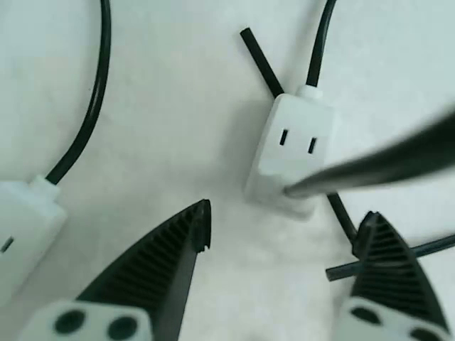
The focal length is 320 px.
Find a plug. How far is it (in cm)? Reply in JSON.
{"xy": [291, 150], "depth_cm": 13.7}
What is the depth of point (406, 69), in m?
0.16
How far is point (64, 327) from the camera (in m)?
0.07
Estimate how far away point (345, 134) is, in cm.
15.5
